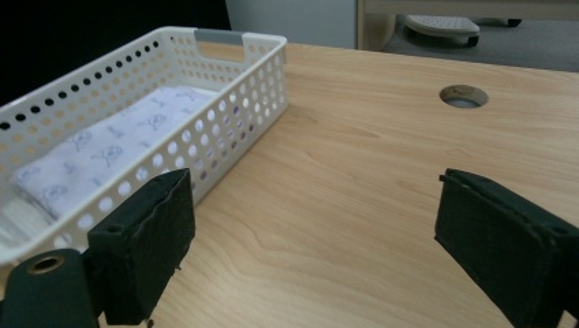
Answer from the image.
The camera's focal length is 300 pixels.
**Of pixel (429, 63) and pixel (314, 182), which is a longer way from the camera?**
pixel (429, 63)

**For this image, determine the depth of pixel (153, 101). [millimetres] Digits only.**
357

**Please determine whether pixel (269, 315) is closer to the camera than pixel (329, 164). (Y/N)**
Y

